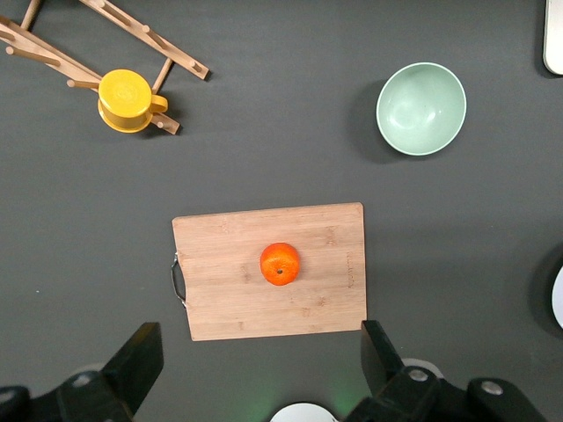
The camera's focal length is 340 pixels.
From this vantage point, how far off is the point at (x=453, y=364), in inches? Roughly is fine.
Close to 26 in.
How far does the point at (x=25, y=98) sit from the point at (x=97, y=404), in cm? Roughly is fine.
About 65 cm apart.
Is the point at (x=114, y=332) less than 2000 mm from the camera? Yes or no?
Yes.
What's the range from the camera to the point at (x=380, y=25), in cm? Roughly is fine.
I'd estimate 53 cm.
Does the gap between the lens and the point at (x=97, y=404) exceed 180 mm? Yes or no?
No.
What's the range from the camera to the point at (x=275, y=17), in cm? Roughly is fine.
Roughly 53 cm.
